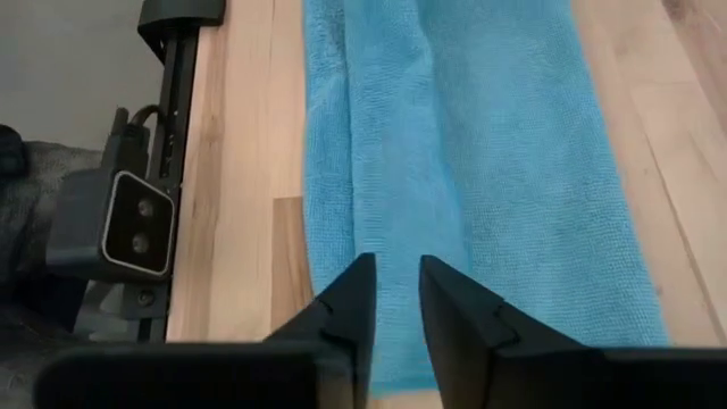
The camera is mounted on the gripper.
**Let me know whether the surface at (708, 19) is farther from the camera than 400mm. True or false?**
false

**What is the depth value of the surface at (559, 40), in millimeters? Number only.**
240

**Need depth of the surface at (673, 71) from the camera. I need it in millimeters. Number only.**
228

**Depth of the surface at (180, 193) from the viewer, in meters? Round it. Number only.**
0.21

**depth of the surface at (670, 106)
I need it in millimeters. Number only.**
220

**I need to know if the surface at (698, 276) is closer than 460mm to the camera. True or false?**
true

